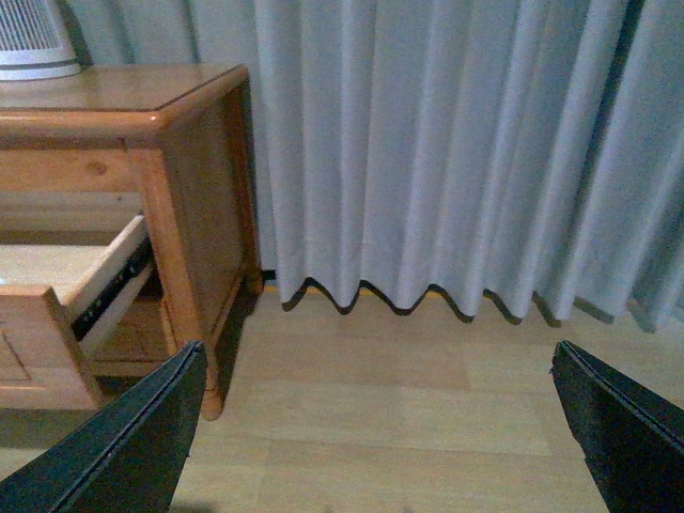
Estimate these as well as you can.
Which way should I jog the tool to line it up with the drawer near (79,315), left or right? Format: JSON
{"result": "left"}
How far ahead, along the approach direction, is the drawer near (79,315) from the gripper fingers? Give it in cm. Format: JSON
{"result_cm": 24.9}
